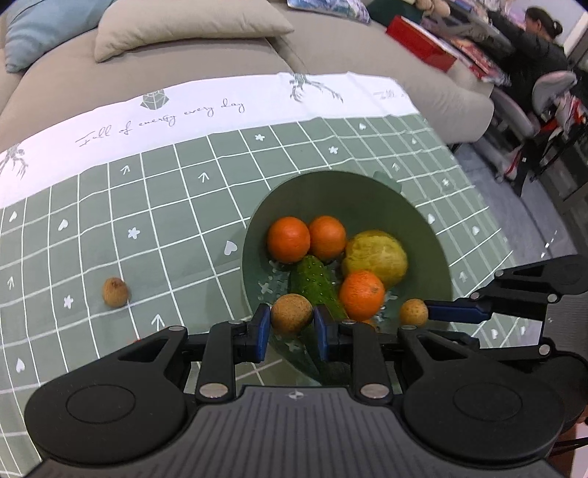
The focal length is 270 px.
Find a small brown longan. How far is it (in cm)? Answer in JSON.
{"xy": [291, 313], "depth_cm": 15.0}
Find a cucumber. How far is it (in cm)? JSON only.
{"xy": [318, 283], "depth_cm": 22.1}
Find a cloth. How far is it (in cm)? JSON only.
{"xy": [92, 245], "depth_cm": 23.5}
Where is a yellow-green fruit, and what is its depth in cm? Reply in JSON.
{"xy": [377, 256], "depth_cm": 24.4}
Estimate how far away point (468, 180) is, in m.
0.443
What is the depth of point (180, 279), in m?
0.248
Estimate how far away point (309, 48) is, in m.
0.537
